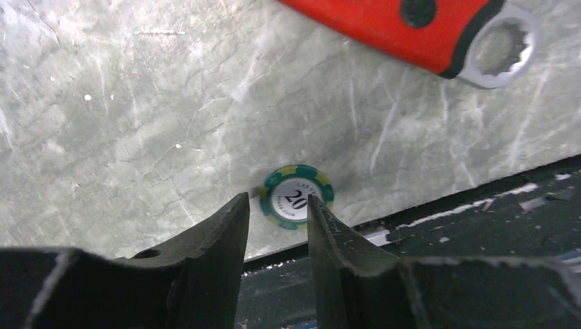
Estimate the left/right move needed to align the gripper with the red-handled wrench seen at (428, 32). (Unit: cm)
5.8 cm right

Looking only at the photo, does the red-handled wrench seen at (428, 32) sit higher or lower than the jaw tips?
Higher

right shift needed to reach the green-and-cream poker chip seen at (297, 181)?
Yep

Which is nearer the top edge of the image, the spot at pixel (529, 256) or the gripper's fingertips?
The gripper's fingertips

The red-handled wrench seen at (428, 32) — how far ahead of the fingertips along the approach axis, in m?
0.028 m

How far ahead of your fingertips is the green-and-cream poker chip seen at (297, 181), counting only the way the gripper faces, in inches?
0.4 in

